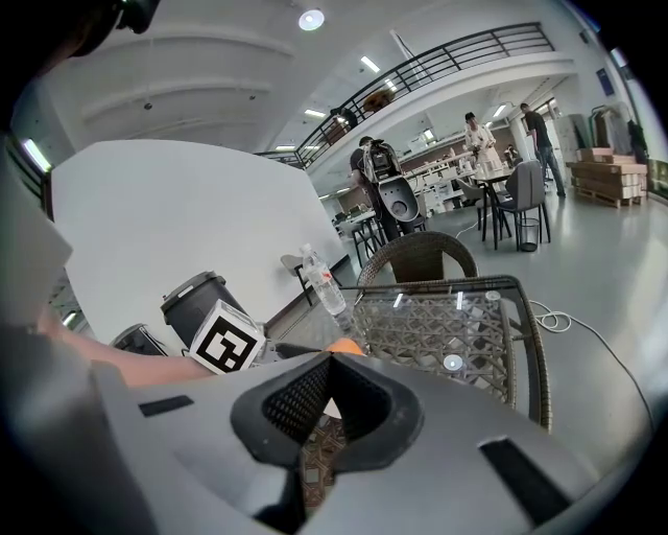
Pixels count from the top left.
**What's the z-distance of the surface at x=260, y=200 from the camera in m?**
1.98 meters

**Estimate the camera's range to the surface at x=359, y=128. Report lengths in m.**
2.88 meters

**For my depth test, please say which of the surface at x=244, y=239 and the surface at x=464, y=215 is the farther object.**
the surface at x=464, y=215

